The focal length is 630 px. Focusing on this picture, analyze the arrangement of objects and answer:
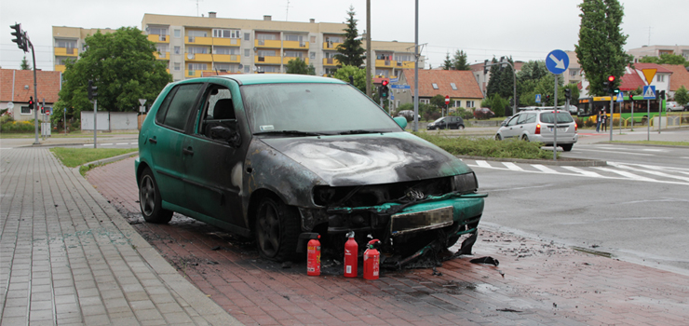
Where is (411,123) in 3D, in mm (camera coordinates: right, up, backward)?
(6206, 3689, -59125)

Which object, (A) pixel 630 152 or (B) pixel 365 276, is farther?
(A) pixel 630 152

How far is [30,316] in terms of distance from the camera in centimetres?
369

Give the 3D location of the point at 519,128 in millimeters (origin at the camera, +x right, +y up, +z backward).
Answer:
(6864, 1373, -24938)

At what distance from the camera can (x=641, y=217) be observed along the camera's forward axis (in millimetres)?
8594

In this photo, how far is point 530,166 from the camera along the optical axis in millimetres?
17781

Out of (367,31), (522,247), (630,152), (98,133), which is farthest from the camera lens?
(98,133)

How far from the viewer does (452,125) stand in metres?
59.9

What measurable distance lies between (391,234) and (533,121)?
20.9 m

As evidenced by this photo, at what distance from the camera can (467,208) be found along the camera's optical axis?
5312 millimetres

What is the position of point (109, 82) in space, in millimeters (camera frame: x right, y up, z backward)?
(-24324, 8333, -65625)

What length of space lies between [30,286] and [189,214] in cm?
231

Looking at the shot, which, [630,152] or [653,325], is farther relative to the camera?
[630,152]

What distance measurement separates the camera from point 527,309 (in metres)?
4.16

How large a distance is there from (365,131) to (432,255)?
135 centimetres

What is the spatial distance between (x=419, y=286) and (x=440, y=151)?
1.41 m

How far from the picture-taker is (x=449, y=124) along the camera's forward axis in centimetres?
5969

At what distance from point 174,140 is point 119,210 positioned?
249 centimetres

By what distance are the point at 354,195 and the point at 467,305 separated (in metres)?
1.28

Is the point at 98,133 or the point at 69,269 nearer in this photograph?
the point at 69,269

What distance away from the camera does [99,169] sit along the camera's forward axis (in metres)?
16.7

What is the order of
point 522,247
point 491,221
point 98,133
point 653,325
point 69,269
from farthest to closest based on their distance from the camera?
point 98,133 → point 491,221 → point 522,247 → point 69,269 → point 653,325

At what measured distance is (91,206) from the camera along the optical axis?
28.0 feet
